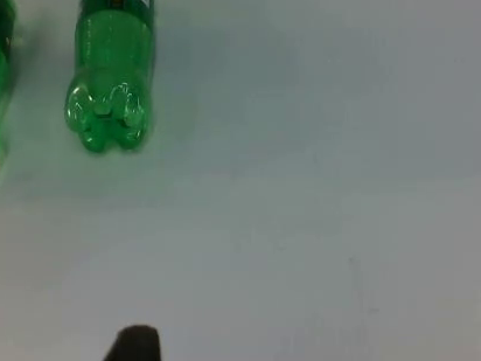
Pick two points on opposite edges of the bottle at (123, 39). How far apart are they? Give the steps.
Real size ≈ 5.9 cm
Opposite edges: (75, 38), (153, 41)
Size in the image = √((153 - 75)² + (41 - 38)²) = 78 px
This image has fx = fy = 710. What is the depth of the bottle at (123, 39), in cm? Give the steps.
Depth = focal length · real size / size in the image = 710 · 5.9 / 78 = 53.7 cm
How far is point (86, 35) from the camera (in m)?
0.530
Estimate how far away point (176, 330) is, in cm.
42.5
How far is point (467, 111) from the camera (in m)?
0.537
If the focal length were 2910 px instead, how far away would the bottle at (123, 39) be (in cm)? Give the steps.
Depth = focal length · real size / size in the image = 2910 · 5.9 / 78 = 220.1 cm
